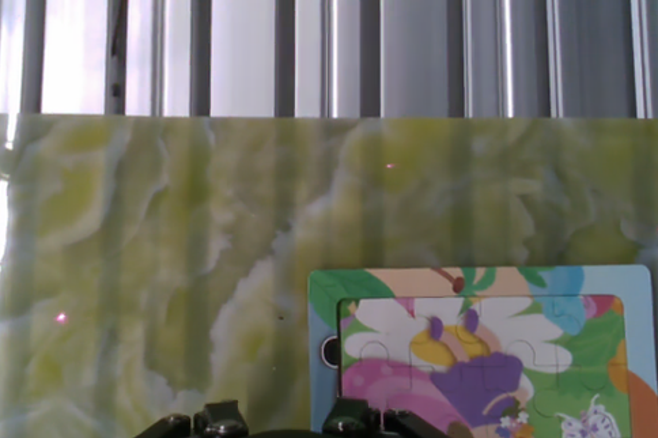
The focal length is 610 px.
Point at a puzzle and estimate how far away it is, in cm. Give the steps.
Position in the image: (486, 374)
Edge pixels: (311, 381), (654, 376)
Apparent size = sqrt((654 - 311)^2 + (381 - 376)^2) = 343 px
True size ≈ 14.5 cm
Depth = focal length * true size / apparent size = 610 * 14.5 / 343 = 25.8 cm
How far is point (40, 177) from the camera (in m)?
0.284
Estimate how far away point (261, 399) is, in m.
0.271
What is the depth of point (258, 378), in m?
0.272
